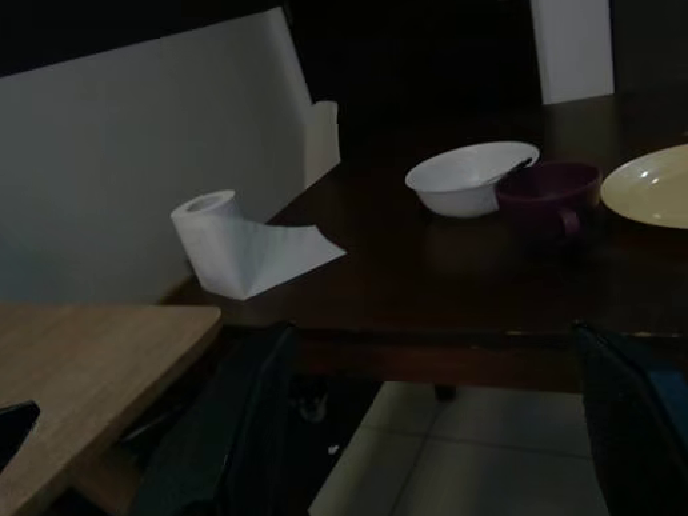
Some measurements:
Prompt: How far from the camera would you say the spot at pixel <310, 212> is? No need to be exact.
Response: 79 centimeters

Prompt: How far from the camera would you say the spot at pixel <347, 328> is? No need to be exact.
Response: 47 centimeters

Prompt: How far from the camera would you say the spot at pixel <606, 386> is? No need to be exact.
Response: 9 centimeters

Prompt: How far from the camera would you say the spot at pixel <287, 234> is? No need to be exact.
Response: 67 centimeters

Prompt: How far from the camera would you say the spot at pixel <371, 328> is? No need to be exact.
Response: 46 centimeters

